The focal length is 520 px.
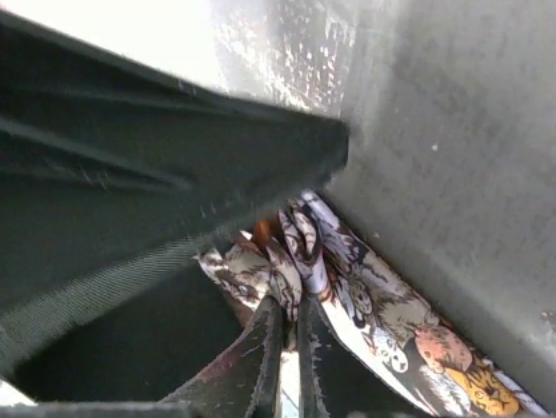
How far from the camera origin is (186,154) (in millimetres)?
104

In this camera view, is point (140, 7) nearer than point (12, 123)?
No

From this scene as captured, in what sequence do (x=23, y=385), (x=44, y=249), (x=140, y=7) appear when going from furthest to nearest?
1. (x=140, y=7)
2. (x=23, y=385)
3. (x=44, y=249)

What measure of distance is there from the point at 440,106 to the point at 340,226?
0.055m

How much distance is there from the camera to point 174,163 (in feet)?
0.336

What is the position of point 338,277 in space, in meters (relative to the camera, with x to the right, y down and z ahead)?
(0.016, 0.018, 0.140)

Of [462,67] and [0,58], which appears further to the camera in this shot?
[0,58]

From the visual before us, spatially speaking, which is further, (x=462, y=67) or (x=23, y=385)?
(x=23, y=385)

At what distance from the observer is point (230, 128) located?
0.109 meters

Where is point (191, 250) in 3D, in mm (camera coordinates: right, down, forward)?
(-16, 8, 100)

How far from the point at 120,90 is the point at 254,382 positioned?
0.218 feet

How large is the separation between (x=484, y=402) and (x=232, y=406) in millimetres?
67

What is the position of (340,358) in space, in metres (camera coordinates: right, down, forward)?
(0.012, 0.028, 0.097)

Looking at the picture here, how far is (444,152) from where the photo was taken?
9.5cm

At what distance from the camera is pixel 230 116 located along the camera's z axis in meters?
0.110

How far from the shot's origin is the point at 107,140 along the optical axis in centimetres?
10.5

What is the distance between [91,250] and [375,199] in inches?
2.49

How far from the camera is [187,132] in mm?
107

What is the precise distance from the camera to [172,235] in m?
0.095

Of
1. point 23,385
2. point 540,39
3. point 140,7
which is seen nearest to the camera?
point 540,39

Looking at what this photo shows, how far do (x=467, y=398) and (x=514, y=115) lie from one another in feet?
0.227

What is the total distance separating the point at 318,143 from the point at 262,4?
0.036 meters

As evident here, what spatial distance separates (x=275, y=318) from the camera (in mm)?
122
